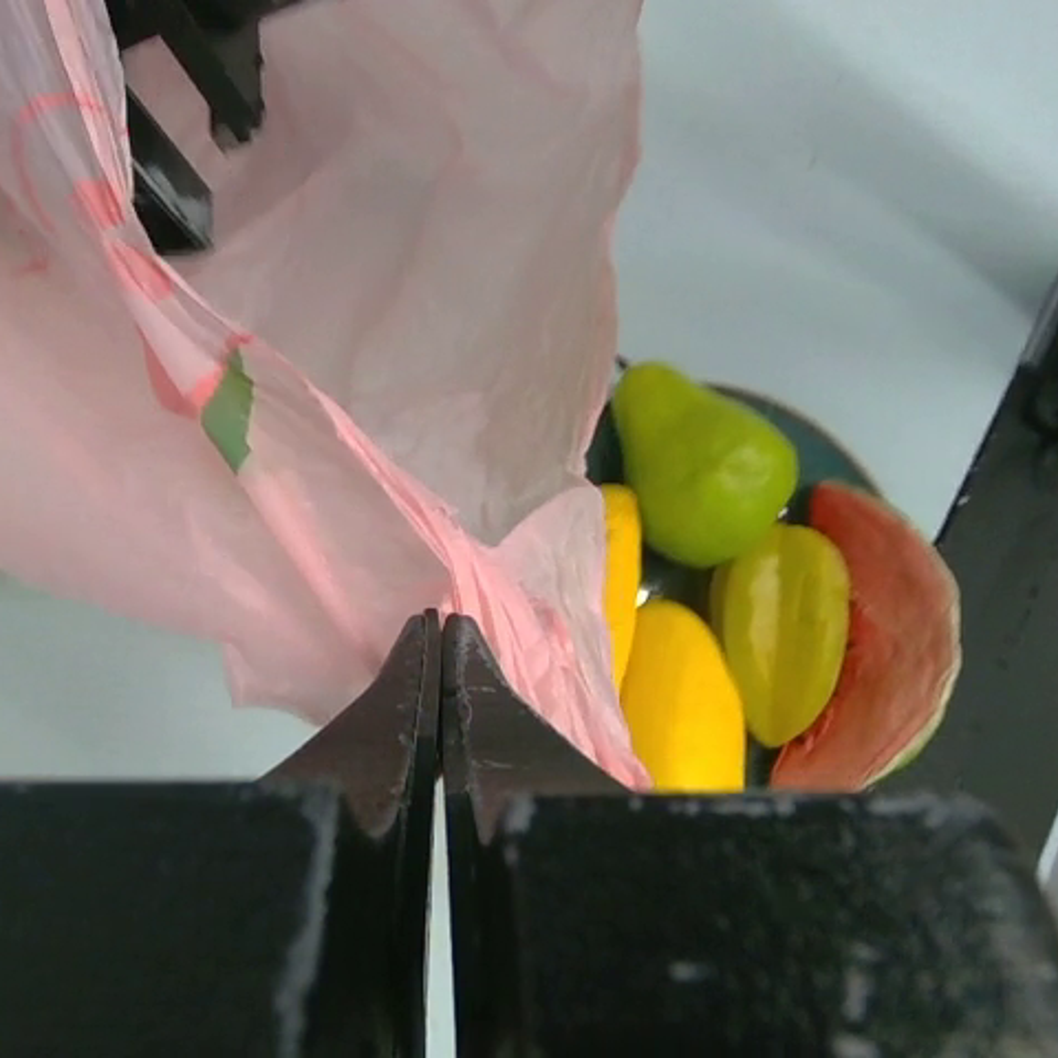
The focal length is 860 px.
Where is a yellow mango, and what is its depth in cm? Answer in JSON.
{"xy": [622, 505], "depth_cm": 35.8}
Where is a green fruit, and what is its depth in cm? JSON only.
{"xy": [710, 468], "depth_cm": 35.0}
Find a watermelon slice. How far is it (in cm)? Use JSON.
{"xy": [900, 666], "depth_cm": 36.5}
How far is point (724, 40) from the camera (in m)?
0.484
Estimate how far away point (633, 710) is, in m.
0.334
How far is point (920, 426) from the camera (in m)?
0.461
